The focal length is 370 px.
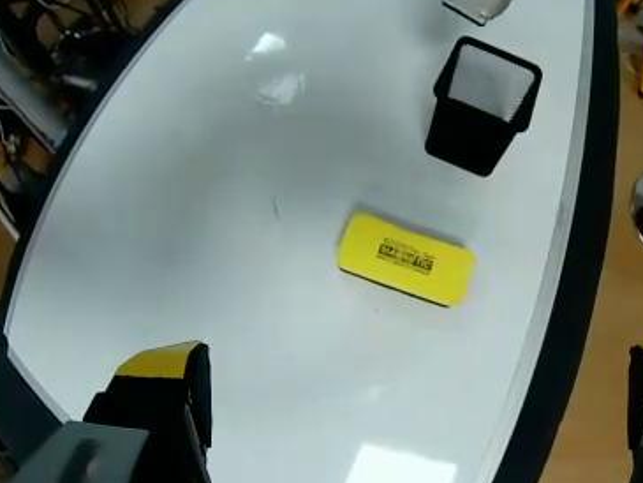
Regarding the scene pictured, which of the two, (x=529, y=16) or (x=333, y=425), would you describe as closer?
(x=333, y=425)

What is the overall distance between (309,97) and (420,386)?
12.12 inches

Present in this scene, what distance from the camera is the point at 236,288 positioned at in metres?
0.341

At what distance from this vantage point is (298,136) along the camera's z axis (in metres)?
0.371

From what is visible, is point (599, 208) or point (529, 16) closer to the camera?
point (599, 208)

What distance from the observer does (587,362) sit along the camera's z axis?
3.091ft

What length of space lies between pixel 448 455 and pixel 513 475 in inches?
2.76

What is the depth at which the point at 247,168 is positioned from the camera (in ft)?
1.211

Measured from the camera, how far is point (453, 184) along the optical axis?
1.100 ft

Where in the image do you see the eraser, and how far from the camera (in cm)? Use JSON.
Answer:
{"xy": [402, 260], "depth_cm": 29.7}

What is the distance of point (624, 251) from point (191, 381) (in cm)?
142.1

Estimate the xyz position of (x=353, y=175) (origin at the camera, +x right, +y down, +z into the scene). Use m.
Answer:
(0.030, -0.063, 0.352)

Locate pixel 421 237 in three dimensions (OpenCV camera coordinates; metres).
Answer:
(0.083, -0.003, 0.299)

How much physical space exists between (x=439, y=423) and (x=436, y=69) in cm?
36.7

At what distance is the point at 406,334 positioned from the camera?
0.310m

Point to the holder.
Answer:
(485, 103)

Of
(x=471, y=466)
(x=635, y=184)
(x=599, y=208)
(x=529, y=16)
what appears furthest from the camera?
(x=635, y=184)

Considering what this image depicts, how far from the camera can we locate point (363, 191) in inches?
13.64

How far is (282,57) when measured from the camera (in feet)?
1.319
